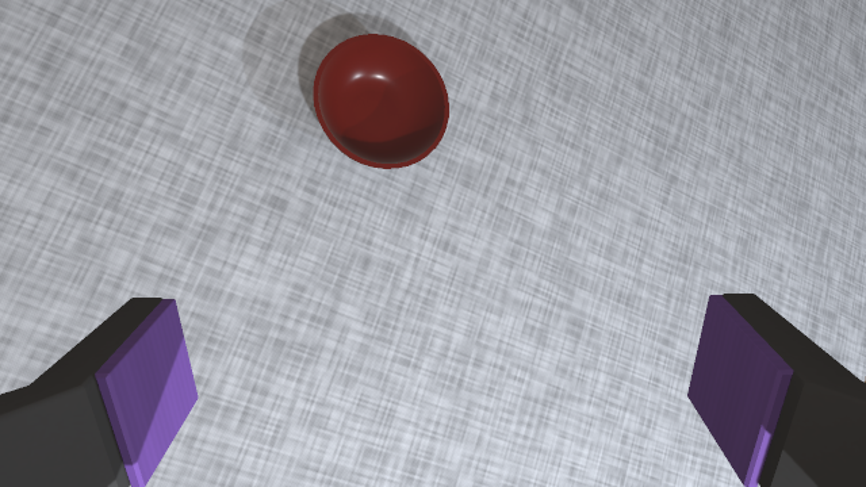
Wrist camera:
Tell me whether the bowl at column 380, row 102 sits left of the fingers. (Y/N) Y.
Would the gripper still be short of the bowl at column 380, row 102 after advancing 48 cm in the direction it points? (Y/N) N.
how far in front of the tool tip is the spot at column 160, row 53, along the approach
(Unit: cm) 24.6 cm.
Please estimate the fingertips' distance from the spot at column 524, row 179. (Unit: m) 0.295 m.
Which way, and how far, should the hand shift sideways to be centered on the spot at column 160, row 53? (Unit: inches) Left: 6.3 in.
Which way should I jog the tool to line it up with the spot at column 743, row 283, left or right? Right.
